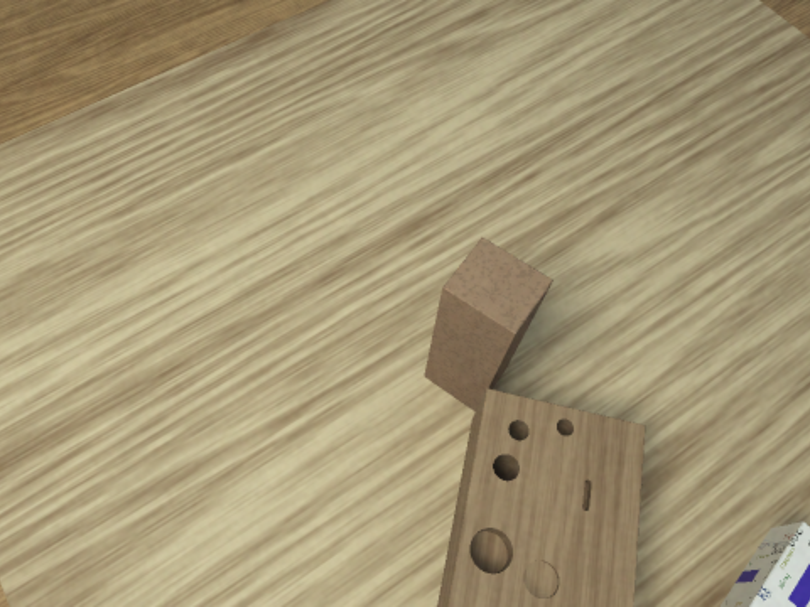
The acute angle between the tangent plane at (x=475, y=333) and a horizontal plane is 90 deg.
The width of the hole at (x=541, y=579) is 2.1 cm.
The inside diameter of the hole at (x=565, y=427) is 1.2 cm.
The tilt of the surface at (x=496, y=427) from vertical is 90 deg.
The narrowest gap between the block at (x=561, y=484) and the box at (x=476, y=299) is 0.5 cm.
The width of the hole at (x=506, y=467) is 1.7 cm.
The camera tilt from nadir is 26 deg.
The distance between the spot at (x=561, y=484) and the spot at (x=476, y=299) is 13.7 cm.
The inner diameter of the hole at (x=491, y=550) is 2.6 cm.
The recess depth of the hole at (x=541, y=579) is 0.4 cm.
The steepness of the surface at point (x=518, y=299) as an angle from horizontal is 0 deg.
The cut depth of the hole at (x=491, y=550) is 1.9 cm.
